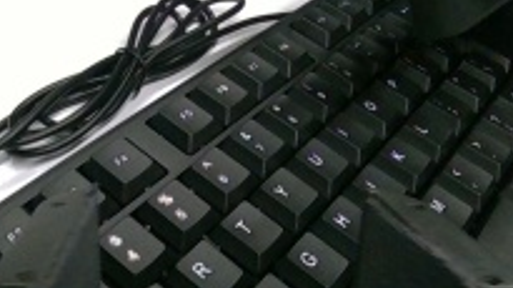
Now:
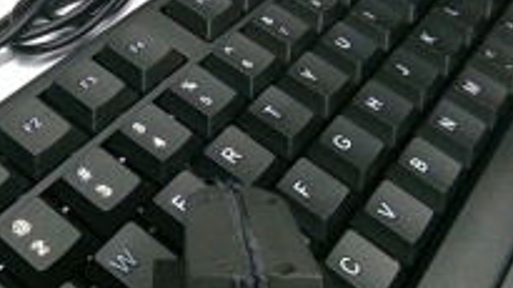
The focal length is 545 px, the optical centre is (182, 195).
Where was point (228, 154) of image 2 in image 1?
[199, 268]
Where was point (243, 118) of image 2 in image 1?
[216, 233]
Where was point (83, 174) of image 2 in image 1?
hidden
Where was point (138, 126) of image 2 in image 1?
[115, 239]
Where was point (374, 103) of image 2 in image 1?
[342, 221]
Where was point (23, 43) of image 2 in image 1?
[19, 148]
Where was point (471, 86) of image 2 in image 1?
[436, 204]
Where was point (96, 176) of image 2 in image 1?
out of view
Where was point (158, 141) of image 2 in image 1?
[133, 254]
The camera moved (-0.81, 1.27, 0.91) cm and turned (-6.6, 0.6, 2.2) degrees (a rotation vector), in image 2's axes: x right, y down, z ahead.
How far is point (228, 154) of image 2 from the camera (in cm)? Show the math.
In image 1: (199, 268)
Lens distortion: small
Corrected for the turn = (199, 268) rotated by (6.6, -0.6, -2.2) degrees = (195, 204)
Shift in y = 204 - 154 = 50 px
Pixels from centre = 204 - 195 = 9 px
Depth = (focal length * move down - pixels from centre * move ahead) / shift = (545 * 1.27 - 9 * 0.91) / 50 = (692.15 - 8.19) / 50 = 683.96 / 50 = 13.7 cm
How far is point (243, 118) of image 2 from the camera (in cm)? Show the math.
In image 1: (216, 233)
Lens distortion: small
Corrected for the turn = (216, 233) rotated by (6.6, -0.6, -2.2) degrees = (210, 169)
Shift in y = 169 - 118 = 51 px
Pixels from centre = 169 - 195 = -26 px
Depth = (focal length * move down - pixels from centre * move ahead) / shift = (545 * 1.27 - (-26) * 0.91) / 51 = (692.15 - (-23.66)) / 51 = 715.81 / 51 = 14.0 cm
